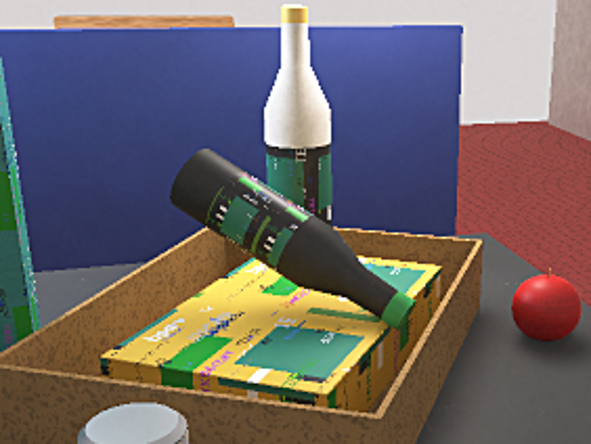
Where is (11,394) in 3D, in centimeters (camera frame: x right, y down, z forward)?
(-20.4, 12.6, 66.4)

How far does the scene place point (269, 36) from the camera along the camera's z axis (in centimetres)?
120.9

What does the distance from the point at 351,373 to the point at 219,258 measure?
1.215 ft

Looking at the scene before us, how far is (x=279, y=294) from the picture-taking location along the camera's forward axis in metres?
0.83

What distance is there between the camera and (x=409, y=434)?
0.65m

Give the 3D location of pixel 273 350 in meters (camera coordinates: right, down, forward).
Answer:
(-0.018, 0.103, 0.707)

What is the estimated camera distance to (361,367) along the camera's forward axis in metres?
0.69

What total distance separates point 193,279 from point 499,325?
12.89 inches

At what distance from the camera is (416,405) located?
2.172ft

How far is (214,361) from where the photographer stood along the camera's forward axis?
692 millimetres

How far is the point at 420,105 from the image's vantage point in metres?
1.28

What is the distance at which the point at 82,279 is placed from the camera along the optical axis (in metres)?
1.06
